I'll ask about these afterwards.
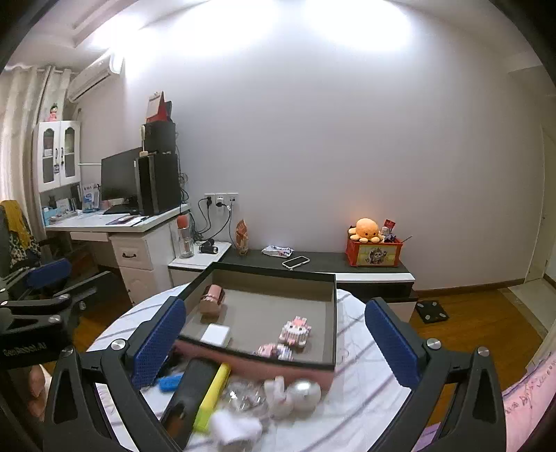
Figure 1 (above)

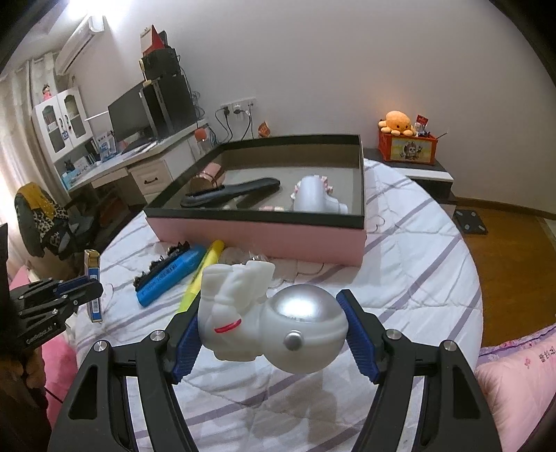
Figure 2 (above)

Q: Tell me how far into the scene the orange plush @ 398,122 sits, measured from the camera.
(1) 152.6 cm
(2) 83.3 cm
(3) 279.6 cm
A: (2) 83.3 cm
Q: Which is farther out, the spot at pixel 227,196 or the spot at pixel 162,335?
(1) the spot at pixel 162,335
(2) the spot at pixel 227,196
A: (2) the spot at pixel 227,196
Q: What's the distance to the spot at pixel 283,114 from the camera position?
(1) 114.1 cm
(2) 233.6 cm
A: (1) 114.1 cm
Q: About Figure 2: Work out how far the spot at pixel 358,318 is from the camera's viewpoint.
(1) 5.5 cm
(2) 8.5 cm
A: (2) 8.5 cm
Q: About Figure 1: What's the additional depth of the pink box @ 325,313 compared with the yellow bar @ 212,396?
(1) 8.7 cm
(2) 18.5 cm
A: (2) 18.5 cm
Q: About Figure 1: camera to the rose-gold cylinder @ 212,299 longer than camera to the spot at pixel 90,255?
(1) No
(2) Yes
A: (1) No
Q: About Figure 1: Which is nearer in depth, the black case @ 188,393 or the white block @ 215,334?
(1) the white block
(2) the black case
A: (2) the black case
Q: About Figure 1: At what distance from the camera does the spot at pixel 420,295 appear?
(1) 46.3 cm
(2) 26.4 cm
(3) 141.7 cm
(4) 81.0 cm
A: (3) 141.7 cm
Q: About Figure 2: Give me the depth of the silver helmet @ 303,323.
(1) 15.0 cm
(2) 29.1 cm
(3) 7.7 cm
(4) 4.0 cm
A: (3) 7.7 cm
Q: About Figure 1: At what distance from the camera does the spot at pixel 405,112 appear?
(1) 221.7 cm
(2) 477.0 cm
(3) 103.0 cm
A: (3) 103.0 cm
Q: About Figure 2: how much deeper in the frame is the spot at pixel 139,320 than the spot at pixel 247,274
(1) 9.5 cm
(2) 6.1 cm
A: (1) 9.5 cm
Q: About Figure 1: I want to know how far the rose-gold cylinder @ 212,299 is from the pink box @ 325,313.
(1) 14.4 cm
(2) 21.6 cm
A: (2) 21.6 cm
